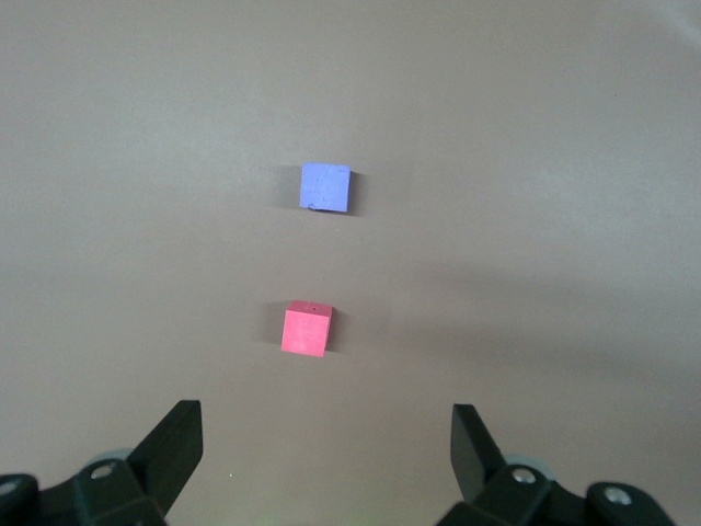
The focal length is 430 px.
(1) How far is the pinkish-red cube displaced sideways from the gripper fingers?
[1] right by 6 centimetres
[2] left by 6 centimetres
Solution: 2
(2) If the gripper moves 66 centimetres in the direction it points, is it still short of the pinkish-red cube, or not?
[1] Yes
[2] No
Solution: 2
